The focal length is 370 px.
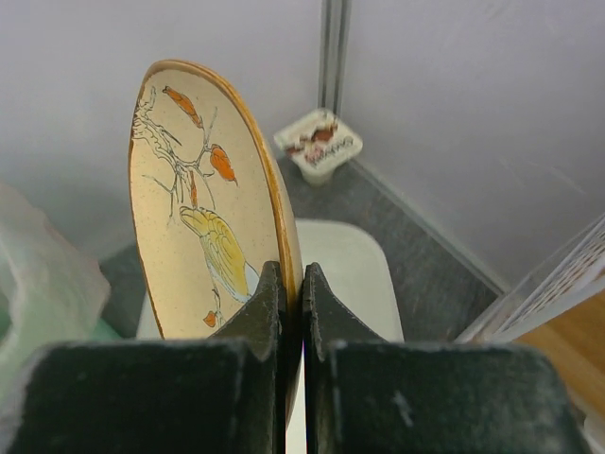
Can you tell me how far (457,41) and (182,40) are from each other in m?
0.308

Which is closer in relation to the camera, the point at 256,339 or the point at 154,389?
the point at 154,389

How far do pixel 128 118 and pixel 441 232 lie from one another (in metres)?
0.458

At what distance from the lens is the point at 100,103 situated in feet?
1.340

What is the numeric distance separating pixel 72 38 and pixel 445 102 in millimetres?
417

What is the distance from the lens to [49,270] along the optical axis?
244 millimetres

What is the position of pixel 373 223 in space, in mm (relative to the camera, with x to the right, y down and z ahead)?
(109, -6, 553)

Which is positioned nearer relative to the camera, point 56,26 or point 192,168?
point 192,168

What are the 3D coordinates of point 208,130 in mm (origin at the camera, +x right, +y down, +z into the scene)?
(-44, -46, 176)

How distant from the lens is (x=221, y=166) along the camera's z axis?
0.176 m

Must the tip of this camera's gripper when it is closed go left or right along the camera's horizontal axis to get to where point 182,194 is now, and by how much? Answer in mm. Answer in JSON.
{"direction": "left", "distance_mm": 69}

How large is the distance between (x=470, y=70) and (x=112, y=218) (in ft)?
1.663

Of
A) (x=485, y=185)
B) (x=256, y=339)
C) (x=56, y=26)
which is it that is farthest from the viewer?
(x=485, y=185)

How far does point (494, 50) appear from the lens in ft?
1.245

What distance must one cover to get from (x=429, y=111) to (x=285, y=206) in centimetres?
43.1

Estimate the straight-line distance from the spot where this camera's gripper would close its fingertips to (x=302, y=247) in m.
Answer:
0.338

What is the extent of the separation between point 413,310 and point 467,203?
0.566 ft

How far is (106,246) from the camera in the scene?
0.538m

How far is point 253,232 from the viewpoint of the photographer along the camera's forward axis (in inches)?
6.52

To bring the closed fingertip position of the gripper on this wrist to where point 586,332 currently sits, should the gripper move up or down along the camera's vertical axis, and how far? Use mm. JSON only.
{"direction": "down", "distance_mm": 43}

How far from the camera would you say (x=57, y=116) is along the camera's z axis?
0.389 meters

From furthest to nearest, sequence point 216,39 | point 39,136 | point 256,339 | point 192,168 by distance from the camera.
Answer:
1. point 216,39
2. point 39,136
3. point 192,168
4. point 256,339

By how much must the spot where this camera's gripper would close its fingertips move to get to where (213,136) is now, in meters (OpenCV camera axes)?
(-0.039, -0.061, 0.024)

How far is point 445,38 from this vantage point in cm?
41.6

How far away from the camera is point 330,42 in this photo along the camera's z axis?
1.772 ft

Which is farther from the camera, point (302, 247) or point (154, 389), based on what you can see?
point (302, 247)

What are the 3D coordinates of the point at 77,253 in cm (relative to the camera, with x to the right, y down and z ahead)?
(-20.0, 2.3, 32.7)
